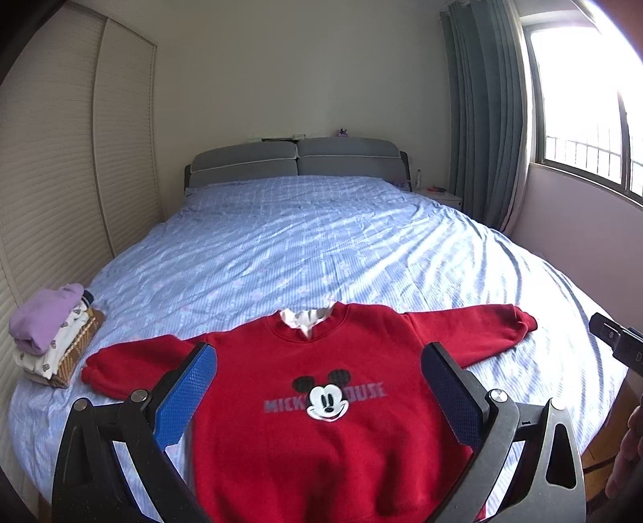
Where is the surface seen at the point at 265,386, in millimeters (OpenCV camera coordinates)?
(-78, 168, 330)

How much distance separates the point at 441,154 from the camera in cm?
210.0

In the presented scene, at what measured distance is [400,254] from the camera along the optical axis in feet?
2.24

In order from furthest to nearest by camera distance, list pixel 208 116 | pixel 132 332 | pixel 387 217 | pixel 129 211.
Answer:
1. pixel 208 116
2. pixel 129 211
3. pixel 387 217
4. pixel 132 332

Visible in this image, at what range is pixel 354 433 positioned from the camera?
0.865ft

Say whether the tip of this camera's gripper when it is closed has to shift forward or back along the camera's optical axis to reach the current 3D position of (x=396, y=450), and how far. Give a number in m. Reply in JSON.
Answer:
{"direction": "forward", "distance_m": 0.103}

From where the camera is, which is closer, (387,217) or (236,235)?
(236,235)

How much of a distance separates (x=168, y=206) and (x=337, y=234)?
2059mm

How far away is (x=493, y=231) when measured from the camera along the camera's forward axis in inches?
36.90

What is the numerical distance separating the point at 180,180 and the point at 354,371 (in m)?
2.35

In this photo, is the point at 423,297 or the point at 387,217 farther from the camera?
the point at 387,217

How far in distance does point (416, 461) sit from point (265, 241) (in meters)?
0.72

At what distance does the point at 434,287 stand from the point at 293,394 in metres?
0.40

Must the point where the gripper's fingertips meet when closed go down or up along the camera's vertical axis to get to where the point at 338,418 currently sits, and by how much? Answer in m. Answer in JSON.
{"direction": "down", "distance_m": 0.161}

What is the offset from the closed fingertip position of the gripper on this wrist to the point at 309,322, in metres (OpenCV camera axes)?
(-0.017, 0.058, 0.316)

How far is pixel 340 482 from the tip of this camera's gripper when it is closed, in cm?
21.5

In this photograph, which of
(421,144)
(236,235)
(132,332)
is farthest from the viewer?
(421,144)

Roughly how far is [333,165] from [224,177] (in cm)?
85.5

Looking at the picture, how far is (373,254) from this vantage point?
2.213 feet

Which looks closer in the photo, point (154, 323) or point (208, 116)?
point (154, 323)

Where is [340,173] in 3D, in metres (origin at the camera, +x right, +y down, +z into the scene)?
(0.162, -0.755, 1.782)

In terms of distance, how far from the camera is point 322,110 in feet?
6.11

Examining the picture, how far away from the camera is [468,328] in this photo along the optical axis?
1.316 feet

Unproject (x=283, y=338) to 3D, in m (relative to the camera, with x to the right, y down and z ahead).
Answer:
(-0.060, 0.113, 0.406)

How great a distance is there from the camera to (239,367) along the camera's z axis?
1.163 ft

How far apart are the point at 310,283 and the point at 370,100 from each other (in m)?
2.12

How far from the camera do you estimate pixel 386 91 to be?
70.96 inches
